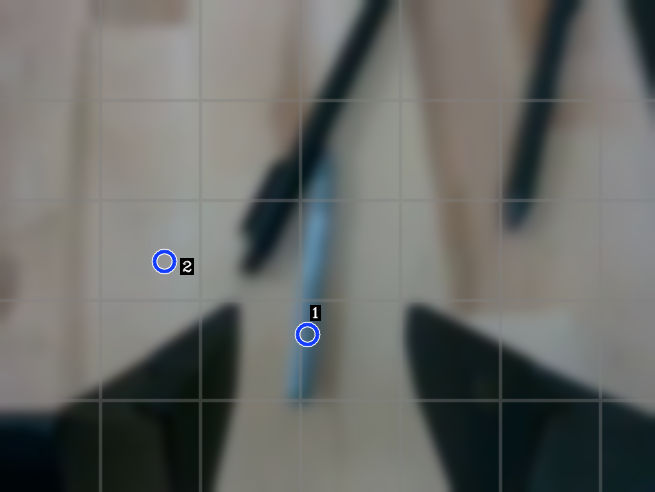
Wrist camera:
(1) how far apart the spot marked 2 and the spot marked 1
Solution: 2.2in.
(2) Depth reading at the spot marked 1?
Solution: 5.8in.
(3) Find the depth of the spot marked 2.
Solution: 5.9in.
